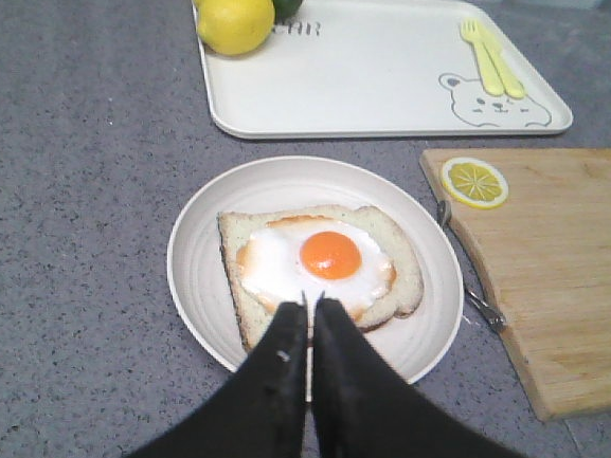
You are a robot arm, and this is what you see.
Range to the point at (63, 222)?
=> approx. 0.360 m
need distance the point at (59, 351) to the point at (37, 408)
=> approx. 0.033 m
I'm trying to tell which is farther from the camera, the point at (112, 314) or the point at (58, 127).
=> the point at (58, 127)
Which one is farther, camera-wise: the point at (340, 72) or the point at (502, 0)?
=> the point at (502, 0)
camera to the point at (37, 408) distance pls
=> approx. 0.282 m
